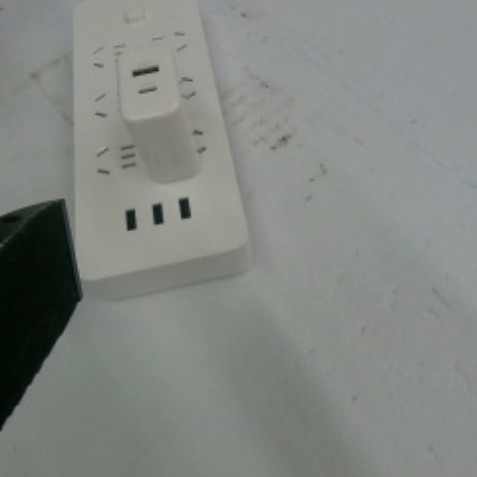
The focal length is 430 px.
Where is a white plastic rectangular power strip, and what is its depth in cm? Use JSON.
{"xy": [161, 223], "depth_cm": 21.8}
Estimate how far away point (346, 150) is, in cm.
26.7
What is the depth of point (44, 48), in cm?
32.7
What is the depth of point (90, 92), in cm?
26.2
